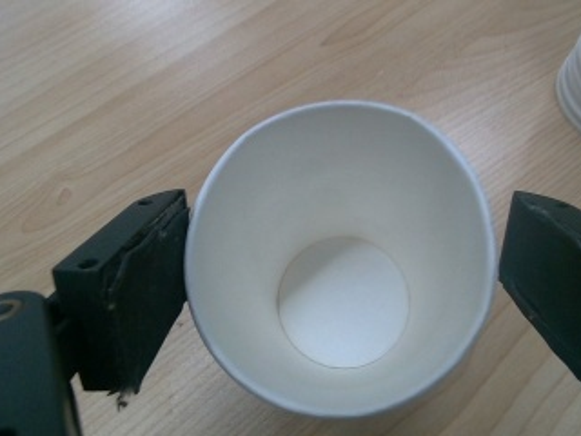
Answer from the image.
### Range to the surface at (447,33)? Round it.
0.21 m.

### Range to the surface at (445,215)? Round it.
0.09 m.

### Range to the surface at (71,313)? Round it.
0.07 m.

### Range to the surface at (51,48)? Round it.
0.25 m.

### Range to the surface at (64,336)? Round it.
0.07 m.

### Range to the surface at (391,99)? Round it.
0.20 m.

